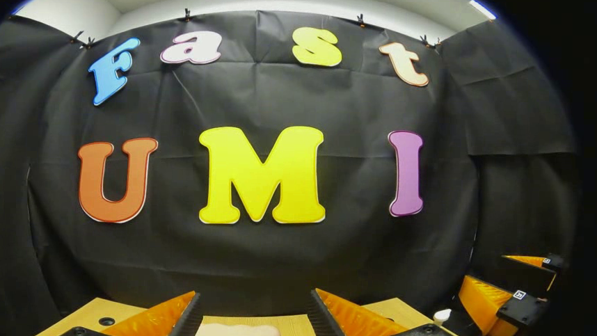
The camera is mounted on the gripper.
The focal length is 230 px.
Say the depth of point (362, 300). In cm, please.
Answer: about 52.9 cm
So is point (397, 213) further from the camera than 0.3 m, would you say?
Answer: yes
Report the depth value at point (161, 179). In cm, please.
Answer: about 47.6 cm
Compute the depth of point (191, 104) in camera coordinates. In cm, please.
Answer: about 53.1 cm
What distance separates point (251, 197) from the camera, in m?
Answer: about 0.510 m
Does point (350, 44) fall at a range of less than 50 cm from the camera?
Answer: no
